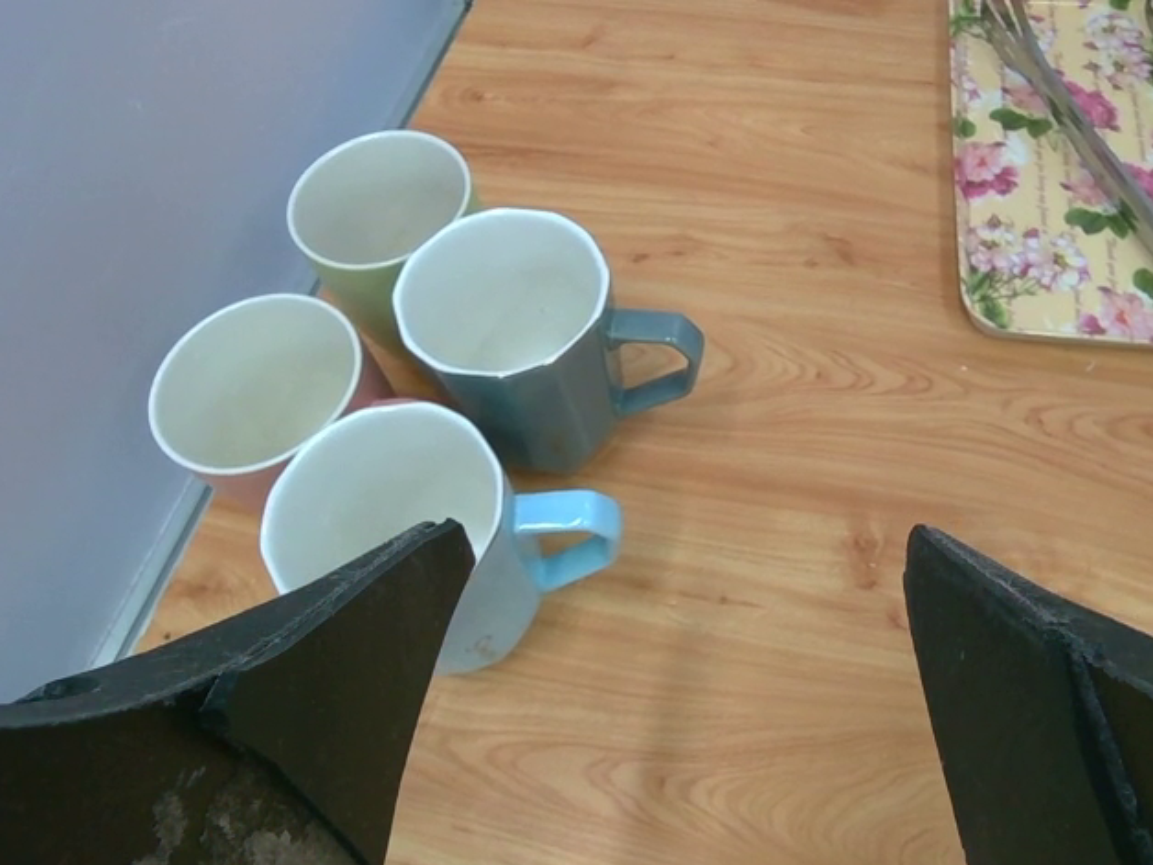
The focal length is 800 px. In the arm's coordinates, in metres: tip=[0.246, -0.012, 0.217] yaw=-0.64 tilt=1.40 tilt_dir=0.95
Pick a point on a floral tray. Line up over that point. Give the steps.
Floral tray: pixel (1065, 283)
Going straight down, the gripper lands at: (710, 733)
Offset right in the picture ~ 0.192 m
Offset up in the picture ~ 0.228 m
Picture right, in the arm's axes = (cos(yaw), sin(yaw)) = (cos(-0.64), sin(-0.64)) = (0.802, -0.597)
Picture up, in the arm's axes = (-sin(yaw), cos(yaw)) = (0.597, 0.802)
Move = offset right * picture right + offset up * picture up = 0.192 * (0.802, -0.597) + 0.228 * (0.597, 0.802) = (0.290, 0.068) m
Goal = tip + move = (0.246, -0.012) + (0.290, 0.068) = (0.536, 0.056) m
Length of the move = sqrt(0.290**2 + 0.068**2) = 0.298 m
Lined up to begin with (within 0.02 m)? 0.298 >= 0.02, so no
